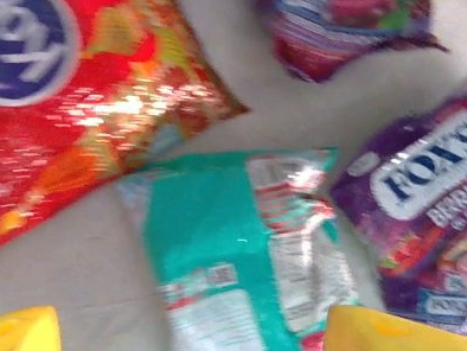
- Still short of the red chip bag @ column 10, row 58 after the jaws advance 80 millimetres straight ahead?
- Yes
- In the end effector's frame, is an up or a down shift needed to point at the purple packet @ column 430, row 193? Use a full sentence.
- For pointing at the purple packet @ column 430, row 193, the required vertical shift in gripper coordinates is down.
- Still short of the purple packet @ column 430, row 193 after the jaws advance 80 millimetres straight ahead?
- Yes
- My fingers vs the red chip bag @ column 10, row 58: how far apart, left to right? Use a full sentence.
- Relative to the jaws, the side-to-side position of the red chip bag @ column 10, row 58 is 7.9 centimetres left.
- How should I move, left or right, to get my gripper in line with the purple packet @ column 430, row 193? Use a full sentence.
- From the hand's current position, the purple packet @ column 430, row 193 is to the right.
